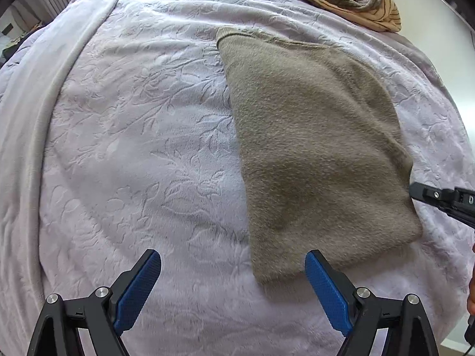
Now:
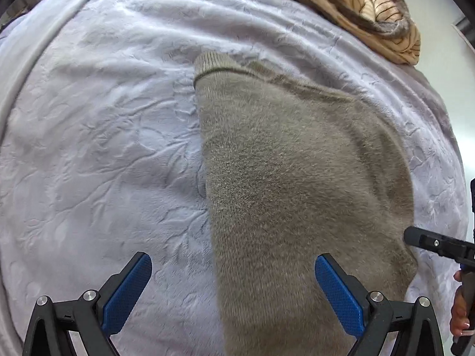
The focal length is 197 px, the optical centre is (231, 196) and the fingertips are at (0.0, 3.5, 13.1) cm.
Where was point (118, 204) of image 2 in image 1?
[165, 117]
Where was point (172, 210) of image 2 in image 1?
[206, 115]
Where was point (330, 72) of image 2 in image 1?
[311, 35]
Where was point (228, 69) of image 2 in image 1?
[237, 34]
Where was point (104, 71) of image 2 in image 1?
[149, 48]
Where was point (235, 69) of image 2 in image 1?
[242, 34]
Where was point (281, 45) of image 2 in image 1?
[273, 23]
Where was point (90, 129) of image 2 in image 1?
[144, 78]
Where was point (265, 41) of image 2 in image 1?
[262, 22]
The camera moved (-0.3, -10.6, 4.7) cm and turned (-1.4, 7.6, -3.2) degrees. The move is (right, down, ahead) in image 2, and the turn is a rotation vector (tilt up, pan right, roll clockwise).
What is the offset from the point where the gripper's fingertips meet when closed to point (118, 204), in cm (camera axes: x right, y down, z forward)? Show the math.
Same point in image 1: (165, 117)
Lens distortion: too large to triangulate
Estimated depth ≈ 14.0 cm
Right of the camera ≈ -9.1 cm
Down from the camera ≈ 0.6 cm
From the fingertips = (right, down, depth) - fingertips = (-9.1, 0.6, 14.0) - (0.0, 3.5, 13.1) = (-9.1, -2.9, 0.9) cm
If I closed now, would that point be between the fingertips? no
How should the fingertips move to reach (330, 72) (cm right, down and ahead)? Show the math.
Same point in image 1: (311, 35)
Lens distortion: too large to triangulate
Estimated depth ≈ 17.4 cm
Right of the camera ≈ 11.4 cm
Down from the camera ≈ -14.5 cm
From the fingertips = (right, down, depth) - fingertips = (11.4, -14.5, 17.4) - (0.0, 3.5, 13.1) = (11.4, -18.0, 4.3) cm
If I closed now, would that point be between the fingertips? no
